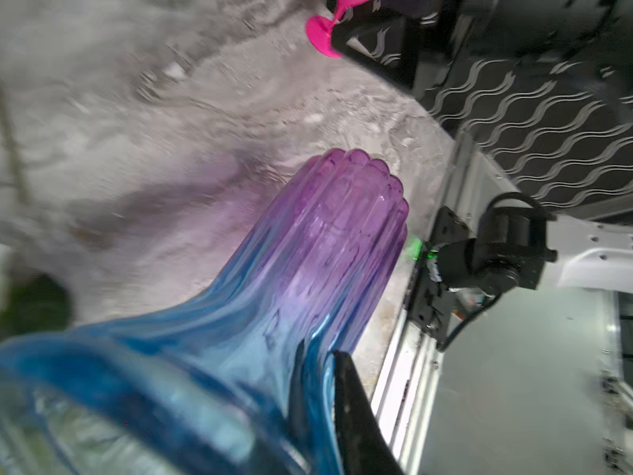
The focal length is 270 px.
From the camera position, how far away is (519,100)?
44.7cm

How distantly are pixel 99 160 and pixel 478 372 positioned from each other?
547 mm

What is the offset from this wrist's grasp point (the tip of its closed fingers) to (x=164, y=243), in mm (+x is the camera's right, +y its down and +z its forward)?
(-153, -41, 172)

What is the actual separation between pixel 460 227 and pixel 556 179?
26.5cm

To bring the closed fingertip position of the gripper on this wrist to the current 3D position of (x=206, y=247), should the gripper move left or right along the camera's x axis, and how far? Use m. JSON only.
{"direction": "left", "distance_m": 0.118}

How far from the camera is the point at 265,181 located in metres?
0.328

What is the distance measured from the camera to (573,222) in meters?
0.279

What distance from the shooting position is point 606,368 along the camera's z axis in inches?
22.50

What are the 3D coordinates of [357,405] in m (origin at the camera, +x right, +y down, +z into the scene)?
(0.011, 0.042, 0.074)

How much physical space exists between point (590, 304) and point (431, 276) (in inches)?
20.23

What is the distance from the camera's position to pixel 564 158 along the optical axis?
48.3cm

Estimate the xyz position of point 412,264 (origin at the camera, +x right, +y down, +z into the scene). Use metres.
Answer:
(0.146, 0.037, 0.401)

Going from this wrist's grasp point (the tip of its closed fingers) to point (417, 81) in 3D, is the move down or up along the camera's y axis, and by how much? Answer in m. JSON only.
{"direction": "up", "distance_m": 0.148}

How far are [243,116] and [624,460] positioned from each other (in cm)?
86.2

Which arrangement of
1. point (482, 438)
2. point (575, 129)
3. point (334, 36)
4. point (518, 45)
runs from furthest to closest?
point (575, 129)
point (482, 438)
point (334, 36)
point (518, 45)

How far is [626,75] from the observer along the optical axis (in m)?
0.138

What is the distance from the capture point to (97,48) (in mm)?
277

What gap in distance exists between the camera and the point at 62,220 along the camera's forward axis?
0.239 meters

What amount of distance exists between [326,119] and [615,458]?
2.556 feet

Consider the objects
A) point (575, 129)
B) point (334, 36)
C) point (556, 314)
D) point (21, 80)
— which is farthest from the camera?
point (556, 314)

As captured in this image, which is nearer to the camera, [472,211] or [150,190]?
[150,190]

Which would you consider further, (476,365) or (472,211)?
(472,211)

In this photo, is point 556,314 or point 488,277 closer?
point 488,277

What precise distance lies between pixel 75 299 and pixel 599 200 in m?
0.826

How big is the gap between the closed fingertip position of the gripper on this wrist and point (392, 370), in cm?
29.4

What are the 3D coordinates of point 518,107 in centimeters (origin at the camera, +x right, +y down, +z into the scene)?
(36.6, -22.0, 45.6)

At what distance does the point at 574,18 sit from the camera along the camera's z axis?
4.90 inches
